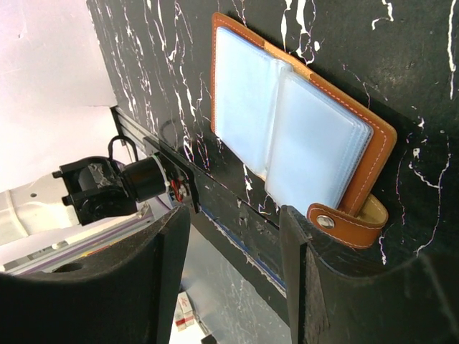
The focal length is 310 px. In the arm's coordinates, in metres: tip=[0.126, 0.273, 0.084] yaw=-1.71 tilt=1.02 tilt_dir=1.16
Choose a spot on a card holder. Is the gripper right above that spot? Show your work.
Card holder: pixel (308, 139)
Spot straight below the gripper: (319, 173)
Offset right in the image ~ -0.012 m
Offset up in the image ~ 0.015 m
Image right, in the arm's axes = (cos(yaw), sin(yaw)) = (cos(-1.71), sin(-1.71)) = (-0.139, -0.990)
Image up, in the arm's axes = (-sin(yaw), cos(yaw)) = (0.990, -0.139)
Move = offset right * image right + offset up * image up = -0.012 * (-0.139, -0.990) + 0.015 * (0.990, -0.139) = (0.017, 0.010) m
Goal = tip + move = (0.126, 0.273) + (0.017, 0.010) = (0.143, 0.283) m
Length of the move = sqrt(0.017**2 + 0.010**2) = 0.01972 m
Lined up (within 0.02 m)? 0.01972 < 0.02, so yes
